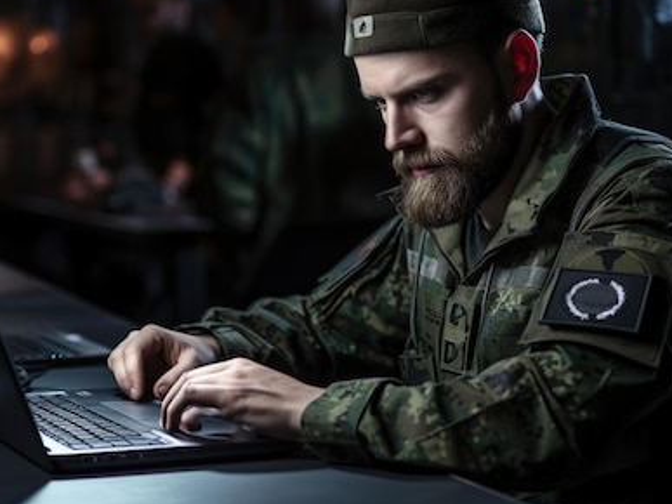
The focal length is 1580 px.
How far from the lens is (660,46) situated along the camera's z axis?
3101 mm

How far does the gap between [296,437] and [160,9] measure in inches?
321

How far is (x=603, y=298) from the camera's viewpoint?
1.55 metres

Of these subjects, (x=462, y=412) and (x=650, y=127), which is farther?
(x=650, y=127)

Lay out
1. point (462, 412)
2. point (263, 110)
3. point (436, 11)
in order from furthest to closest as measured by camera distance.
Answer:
point (263, 110), point (436, 11), point (462, 412)

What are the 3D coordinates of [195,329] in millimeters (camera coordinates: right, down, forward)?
(-189, 104, 2120)

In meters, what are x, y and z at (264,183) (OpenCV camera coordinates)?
(-0.24, -0.23, 5.22)

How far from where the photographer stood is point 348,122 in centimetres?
513

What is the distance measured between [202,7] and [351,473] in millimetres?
8572

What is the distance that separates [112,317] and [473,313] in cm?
137

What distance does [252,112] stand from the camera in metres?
5.26

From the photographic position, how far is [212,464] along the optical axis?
159cm

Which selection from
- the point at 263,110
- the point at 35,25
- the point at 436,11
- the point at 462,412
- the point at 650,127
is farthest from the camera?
the point at 35,25

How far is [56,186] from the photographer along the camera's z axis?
10119mm

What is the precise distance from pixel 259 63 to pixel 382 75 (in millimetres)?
3359

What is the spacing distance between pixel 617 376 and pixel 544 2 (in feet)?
7.51

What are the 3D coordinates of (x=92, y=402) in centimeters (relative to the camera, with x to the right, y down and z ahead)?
(-31, 19, 199)

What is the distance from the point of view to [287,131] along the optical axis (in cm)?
518

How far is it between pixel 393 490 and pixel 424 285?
0.65 metres

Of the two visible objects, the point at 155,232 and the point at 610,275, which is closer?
the point at 610,275

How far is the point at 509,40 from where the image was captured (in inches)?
73.5

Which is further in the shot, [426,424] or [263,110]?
[263,110]

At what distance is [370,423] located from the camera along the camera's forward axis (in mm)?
1519
